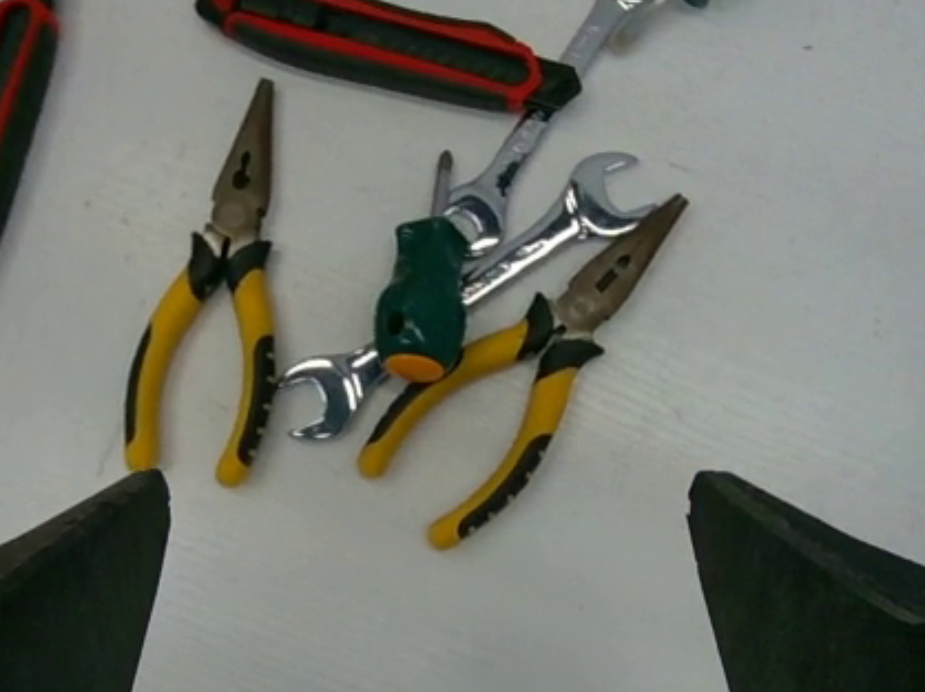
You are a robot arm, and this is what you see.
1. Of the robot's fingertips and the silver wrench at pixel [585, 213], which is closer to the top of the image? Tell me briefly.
The silver wrench at pixel [585, 213] is nearer the top of the image than the robot's fingertips.
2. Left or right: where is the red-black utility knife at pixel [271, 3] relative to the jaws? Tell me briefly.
Easy: left.
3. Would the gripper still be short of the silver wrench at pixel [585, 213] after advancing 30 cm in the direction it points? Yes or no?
No
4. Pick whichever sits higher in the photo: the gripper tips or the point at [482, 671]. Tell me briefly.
The gripper tips are higher in the photo.
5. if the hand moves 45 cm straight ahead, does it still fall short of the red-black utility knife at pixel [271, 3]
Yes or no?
No
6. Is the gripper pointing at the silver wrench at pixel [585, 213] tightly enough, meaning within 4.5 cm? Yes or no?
No
